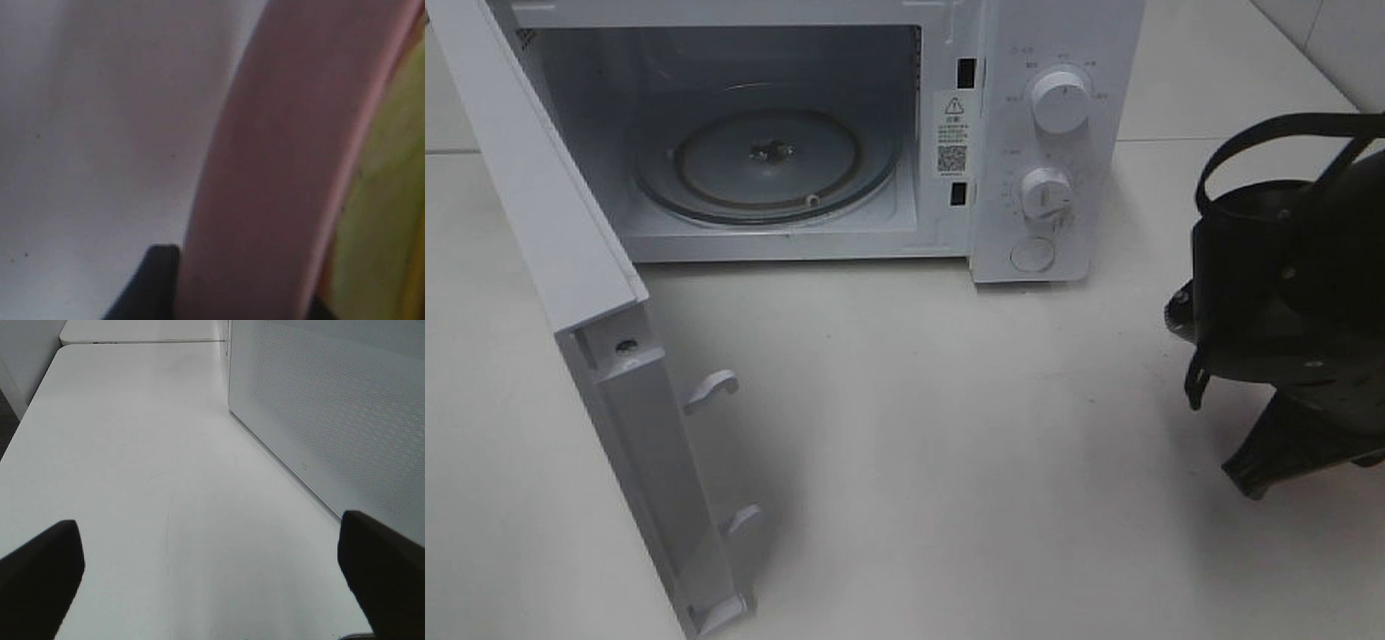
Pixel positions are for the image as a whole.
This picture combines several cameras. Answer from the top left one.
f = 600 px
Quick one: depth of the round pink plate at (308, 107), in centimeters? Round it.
Estimated at 7 centimetres.

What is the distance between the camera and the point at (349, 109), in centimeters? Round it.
That's 7 centimetres.

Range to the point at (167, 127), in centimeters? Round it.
I'd say 22 centimetres.

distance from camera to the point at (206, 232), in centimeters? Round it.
I'd estimate 8 centimetres.

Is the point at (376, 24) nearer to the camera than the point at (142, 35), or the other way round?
It looks like the point at (376, 24) is nearer.

